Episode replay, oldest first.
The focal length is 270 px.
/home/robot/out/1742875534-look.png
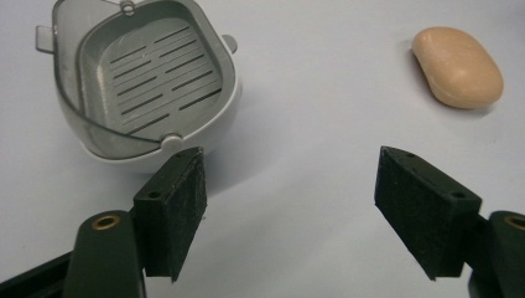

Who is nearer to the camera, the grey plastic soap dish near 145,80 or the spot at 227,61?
The spot at 227,61
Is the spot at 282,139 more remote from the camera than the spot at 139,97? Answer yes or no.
Yes
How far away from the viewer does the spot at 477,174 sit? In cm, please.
17.4 cm
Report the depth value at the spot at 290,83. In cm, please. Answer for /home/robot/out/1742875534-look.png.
21.3 cm
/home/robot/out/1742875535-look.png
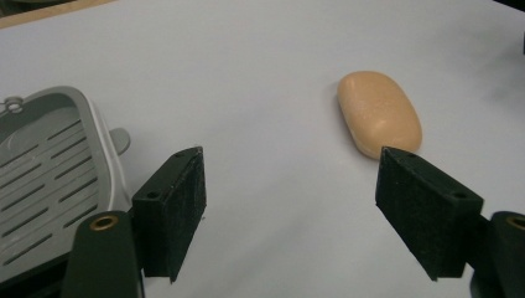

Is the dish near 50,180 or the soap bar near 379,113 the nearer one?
The dish
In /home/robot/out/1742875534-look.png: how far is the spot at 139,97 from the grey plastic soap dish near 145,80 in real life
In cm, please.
1.2 cm
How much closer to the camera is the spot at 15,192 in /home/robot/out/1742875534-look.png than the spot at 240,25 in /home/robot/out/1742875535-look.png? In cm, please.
17.0 cm
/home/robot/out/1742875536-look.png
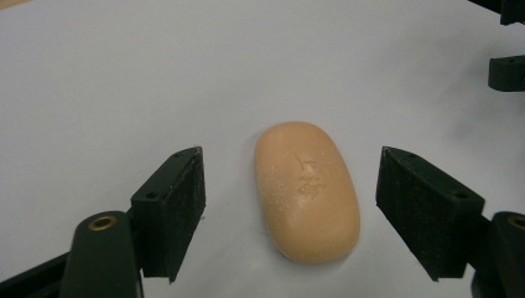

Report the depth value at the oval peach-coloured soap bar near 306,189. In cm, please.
15.1 cm
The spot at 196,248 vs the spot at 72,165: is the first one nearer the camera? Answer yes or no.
Yes
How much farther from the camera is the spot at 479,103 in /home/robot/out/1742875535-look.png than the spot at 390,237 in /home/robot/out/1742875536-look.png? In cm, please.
8.6 cm
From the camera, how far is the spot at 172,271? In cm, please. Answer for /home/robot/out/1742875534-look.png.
6.9 cm
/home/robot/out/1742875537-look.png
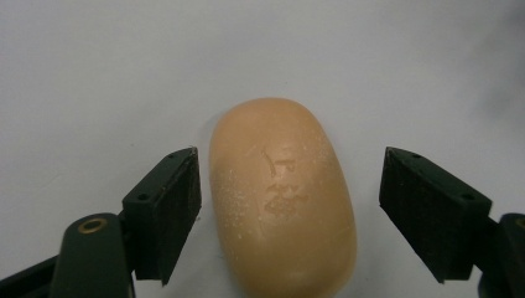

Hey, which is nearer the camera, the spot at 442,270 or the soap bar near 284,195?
The spot at 442,270
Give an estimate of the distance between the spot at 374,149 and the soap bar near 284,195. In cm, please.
6.5 cm
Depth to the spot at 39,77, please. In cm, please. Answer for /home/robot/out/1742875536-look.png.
22.0 cm
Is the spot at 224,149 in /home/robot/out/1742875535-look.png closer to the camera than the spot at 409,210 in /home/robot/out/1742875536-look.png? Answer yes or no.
No
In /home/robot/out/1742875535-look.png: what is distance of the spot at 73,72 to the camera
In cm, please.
25.6 cm
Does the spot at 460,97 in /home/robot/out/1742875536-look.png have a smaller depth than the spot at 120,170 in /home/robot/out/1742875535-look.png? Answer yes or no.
No
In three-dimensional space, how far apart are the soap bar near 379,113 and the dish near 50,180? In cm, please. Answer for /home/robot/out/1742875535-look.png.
22.0 cm
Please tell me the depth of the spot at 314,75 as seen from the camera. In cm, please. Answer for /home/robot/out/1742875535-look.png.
26.5 cm
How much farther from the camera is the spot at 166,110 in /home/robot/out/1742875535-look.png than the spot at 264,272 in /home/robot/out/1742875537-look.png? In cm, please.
13.2 cm
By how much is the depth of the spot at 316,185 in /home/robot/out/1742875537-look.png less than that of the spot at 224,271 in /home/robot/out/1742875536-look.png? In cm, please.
4.0 cm
